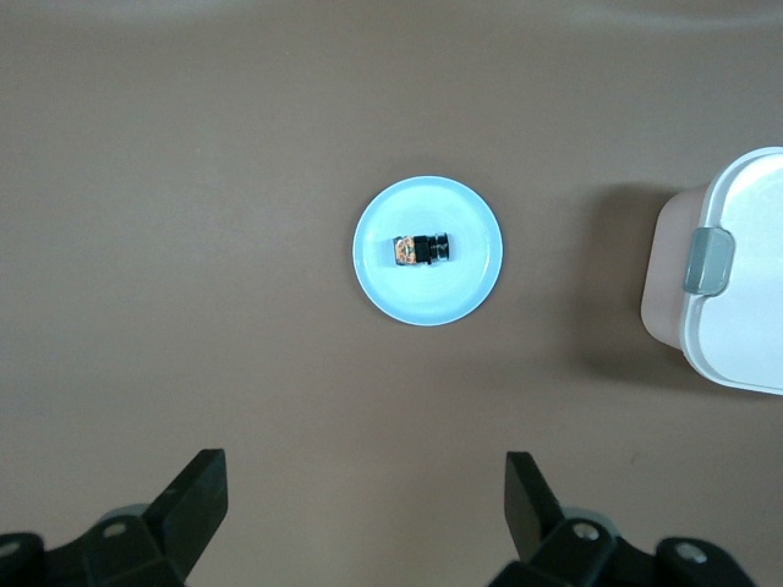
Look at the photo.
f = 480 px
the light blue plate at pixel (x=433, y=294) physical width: 0.185 meters.
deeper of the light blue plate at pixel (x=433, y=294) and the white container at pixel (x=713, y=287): The light blue plate.
